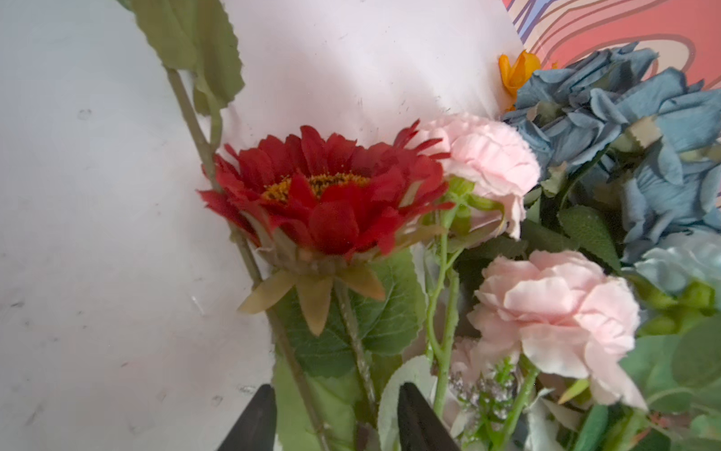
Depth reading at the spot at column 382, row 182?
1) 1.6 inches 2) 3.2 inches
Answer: 2
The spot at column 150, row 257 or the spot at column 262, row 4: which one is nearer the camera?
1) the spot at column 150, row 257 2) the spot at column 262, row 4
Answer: 1
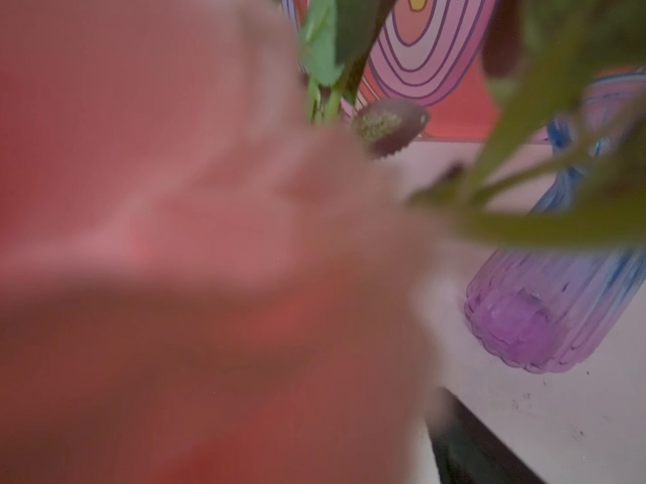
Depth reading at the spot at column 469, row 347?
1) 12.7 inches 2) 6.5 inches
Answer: 1
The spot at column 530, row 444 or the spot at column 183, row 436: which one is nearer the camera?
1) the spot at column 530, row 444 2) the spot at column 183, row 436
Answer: 2
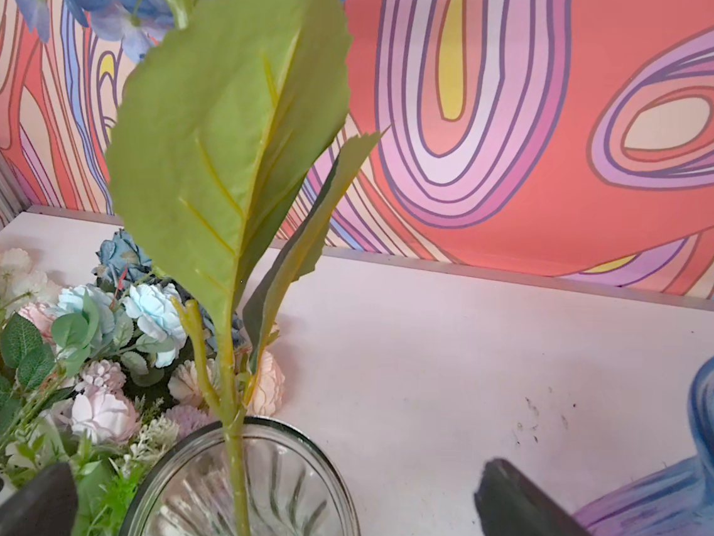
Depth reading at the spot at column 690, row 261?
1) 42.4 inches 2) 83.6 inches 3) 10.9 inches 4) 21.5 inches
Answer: 4
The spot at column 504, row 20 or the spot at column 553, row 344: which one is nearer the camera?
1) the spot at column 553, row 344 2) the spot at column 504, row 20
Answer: 2
